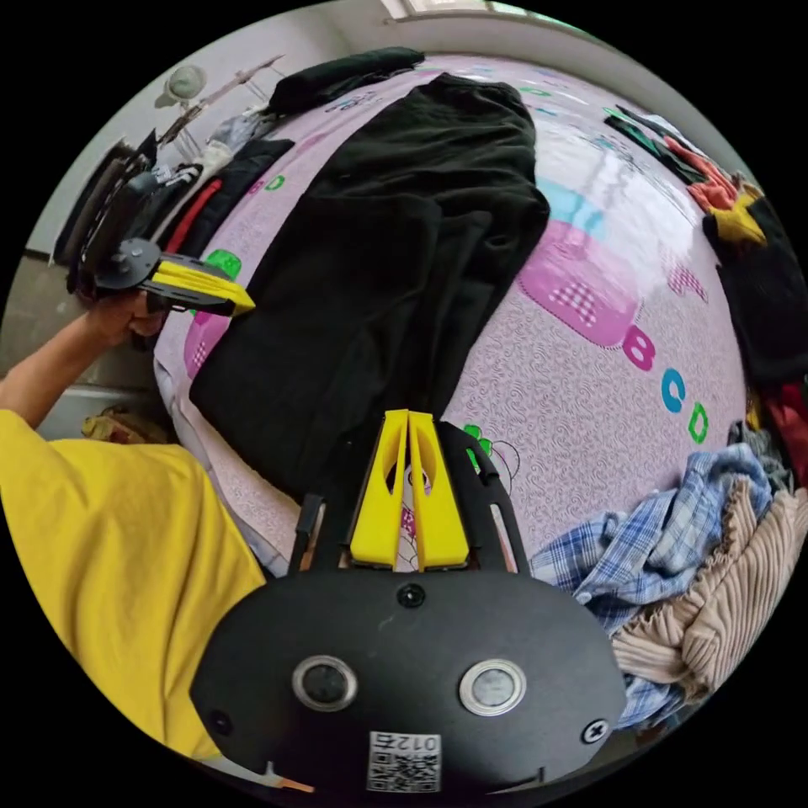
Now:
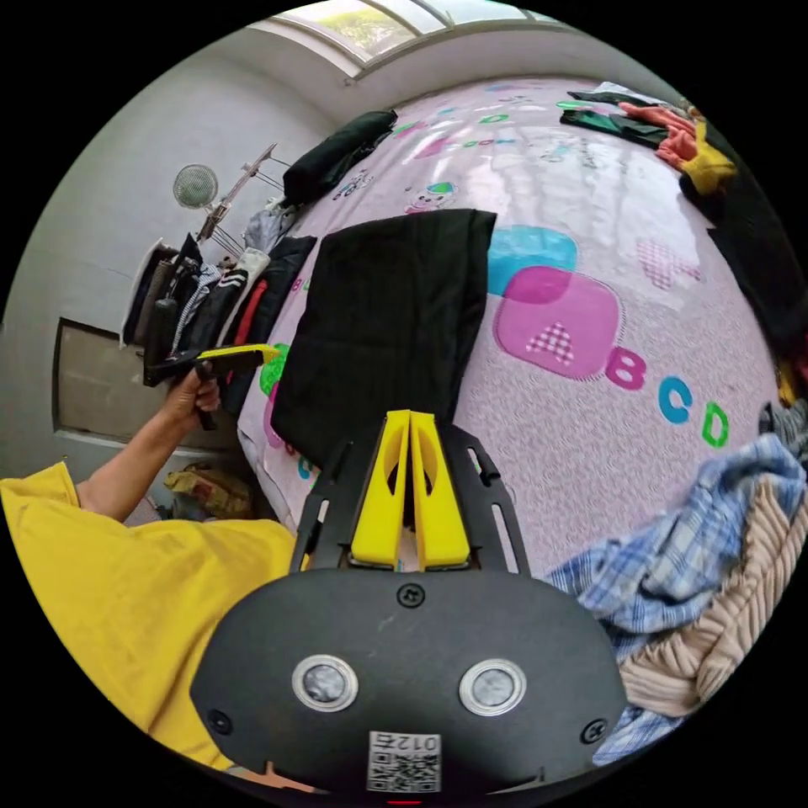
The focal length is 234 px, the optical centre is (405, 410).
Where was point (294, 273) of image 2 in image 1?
[256, 174]
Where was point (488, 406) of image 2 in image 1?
[500, 350]
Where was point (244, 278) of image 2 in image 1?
[197, 172]
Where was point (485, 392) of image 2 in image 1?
[498, 334]
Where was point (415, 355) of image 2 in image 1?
[419, 269]
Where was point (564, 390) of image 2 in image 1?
[583, 353]
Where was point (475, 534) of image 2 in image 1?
on the gripper
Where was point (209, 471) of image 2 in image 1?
[126, 416]
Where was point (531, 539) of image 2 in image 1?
[532, 509]
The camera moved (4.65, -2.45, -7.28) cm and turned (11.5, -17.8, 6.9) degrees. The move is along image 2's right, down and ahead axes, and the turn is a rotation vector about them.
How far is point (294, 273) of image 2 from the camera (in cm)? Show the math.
Match in image 1: (256, 174)
Lens distortion: too large to triangulate
Depth: about 55.1 cm
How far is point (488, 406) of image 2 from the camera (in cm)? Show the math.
Match in image 1: (500, 350)
Lens distortion: small
Corrected for the turn = (500, 350) rotated by (-11.5, 17.8, -6.9) degrees = (587, 374)
Shift in x = 587 - 488 = 99 px
Pixels from centre = 587 - 405 = 182 px
Depth = (focal length * move right - pixels from centre * move ahead) / shift = (234 * 4.65 - 182 * (-7.28)) / 99 = (1088.1 - (-1324.96)) / 99 = 2413.06 / 99 = 24.4 cm
